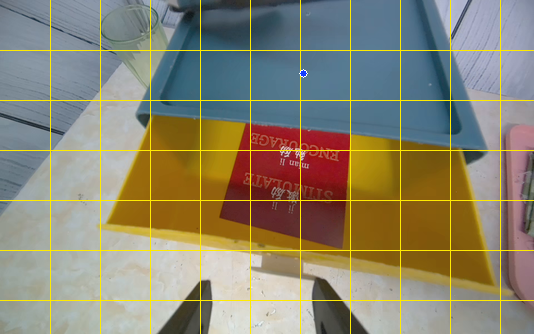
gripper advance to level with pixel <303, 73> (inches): 2.9
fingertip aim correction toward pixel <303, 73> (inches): right: 1.0, then up: 3.5
